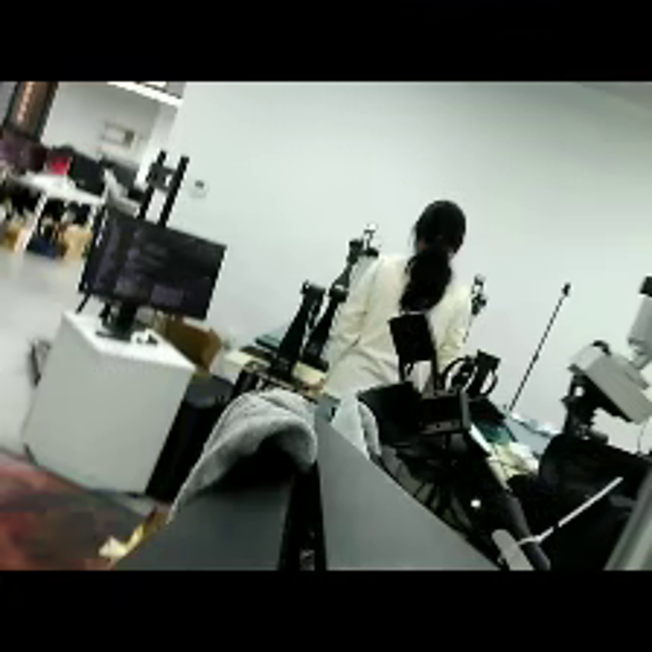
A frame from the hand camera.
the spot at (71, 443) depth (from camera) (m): 2.49
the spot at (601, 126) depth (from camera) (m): 4.29
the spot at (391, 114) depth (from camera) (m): 4.47
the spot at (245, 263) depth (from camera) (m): 4.66
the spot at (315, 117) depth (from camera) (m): 4.54
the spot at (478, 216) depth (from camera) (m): 4.42
